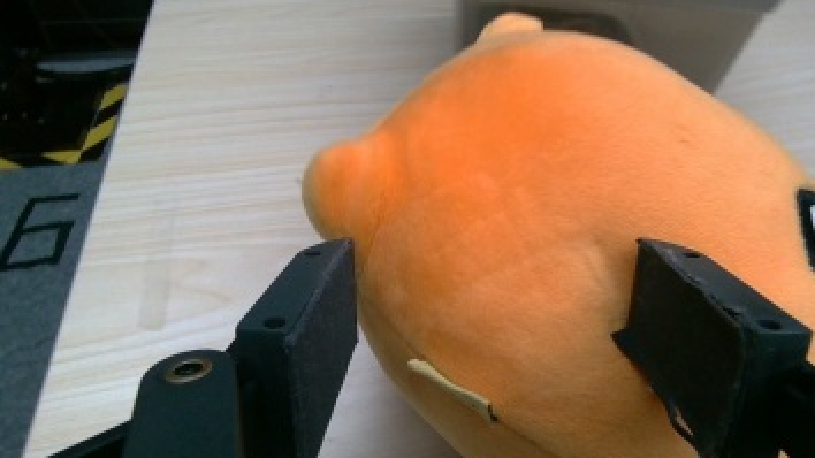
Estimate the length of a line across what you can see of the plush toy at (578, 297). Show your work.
Real size: about 9.4 cm
Endpoints: (442, 434), (751, 125)
Size in pixels = sqrt((751 - 442)^2 + (434 - 125)^2) = 437 px
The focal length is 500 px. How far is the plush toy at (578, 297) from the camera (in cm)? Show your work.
Depth = focal length * real size / size in pixels = 500 * 9.4 / 437 = 10.8 cm
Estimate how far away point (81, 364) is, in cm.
17.7
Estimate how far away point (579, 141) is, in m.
0.12
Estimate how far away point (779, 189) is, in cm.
10.0
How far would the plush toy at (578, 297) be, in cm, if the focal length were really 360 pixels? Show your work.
Depth = focal length * real size / size in pixels = 360 * 9.4 / 437 = 7.7 cm
